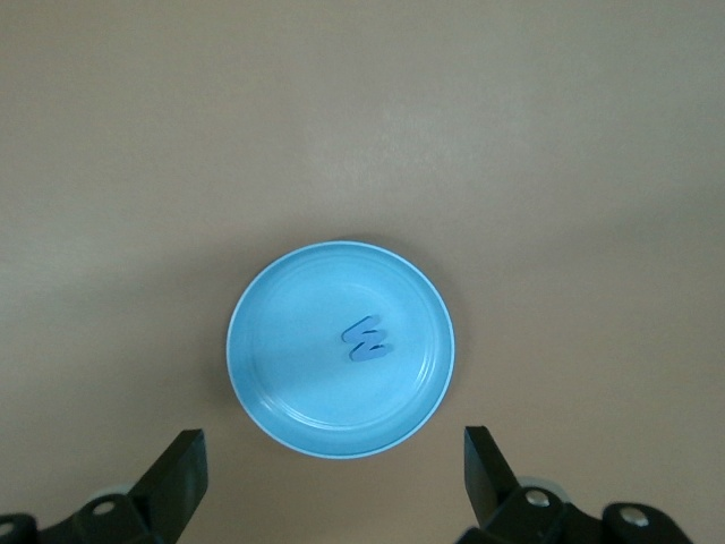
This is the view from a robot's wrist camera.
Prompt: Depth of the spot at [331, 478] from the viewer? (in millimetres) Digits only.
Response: 423

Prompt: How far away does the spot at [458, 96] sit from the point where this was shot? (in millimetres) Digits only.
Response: 376

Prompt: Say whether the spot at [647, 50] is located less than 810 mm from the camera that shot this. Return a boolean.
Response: True

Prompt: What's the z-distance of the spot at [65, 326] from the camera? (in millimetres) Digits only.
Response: 390

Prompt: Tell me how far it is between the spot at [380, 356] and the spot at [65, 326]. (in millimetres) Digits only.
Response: 284

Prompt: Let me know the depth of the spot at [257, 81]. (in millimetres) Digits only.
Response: 367

